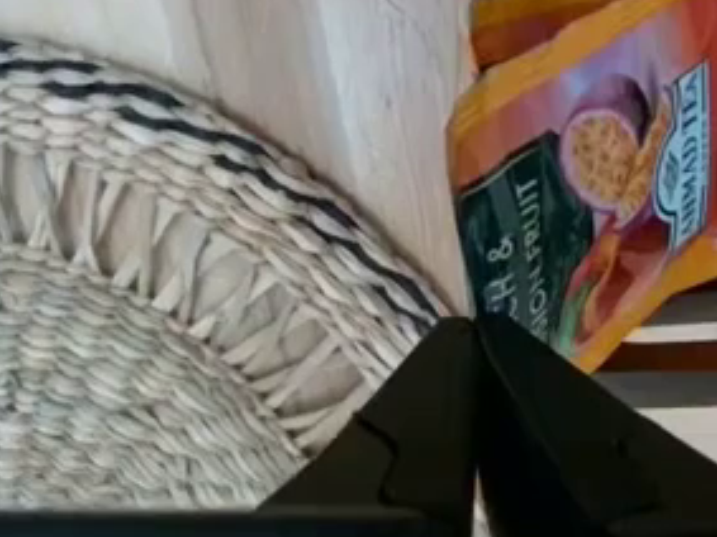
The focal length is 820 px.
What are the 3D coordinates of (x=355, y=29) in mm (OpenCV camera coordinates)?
(0, -60, 201)

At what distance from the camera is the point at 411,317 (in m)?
0.23

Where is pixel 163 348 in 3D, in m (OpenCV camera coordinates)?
(-0.059, 0.024, 0.254)

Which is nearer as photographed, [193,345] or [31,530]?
[31,530]

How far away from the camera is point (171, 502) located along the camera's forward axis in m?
0.28

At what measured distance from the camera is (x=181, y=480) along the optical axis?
0.27 m

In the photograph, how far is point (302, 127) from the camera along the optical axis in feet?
0.71

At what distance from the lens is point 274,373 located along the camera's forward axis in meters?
0.25

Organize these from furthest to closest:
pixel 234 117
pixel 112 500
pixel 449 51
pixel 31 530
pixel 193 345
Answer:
pixel 112 500, pixel 193 345, pixel 234 117, pixel 449 51, pixel 31 530

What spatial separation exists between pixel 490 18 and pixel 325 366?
0.432 ft

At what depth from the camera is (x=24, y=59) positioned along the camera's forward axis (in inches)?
9.10

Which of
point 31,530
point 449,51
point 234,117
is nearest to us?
point 31,530

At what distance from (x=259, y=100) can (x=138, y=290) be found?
0.07m

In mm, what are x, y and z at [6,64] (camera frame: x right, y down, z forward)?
(-99, -58, 233)

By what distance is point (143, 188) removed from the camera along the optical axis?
23.3cm

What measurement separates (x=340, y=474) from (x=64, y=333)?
0.712 ft

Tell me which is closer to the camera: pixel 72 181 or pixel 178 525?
pixel 178 525

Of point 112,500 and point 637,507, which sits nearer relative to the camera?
point 637,507

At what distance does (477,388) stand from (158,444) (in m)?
0.20

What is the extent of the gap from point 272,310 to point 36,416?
100 millimetres

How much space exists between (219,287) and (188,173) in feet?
0.11

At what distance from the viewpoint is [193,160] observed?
22.6 cm

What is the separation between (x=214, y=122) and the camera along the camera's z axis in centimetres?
22.1
